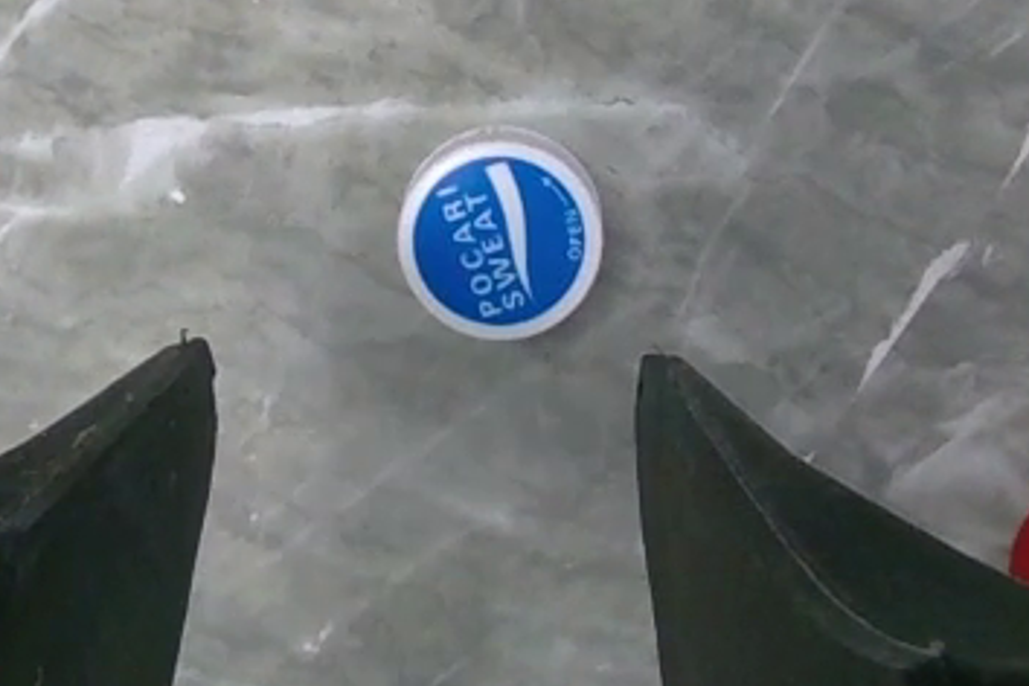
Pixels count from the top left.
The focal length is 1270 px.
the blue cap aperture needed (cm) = 2.9
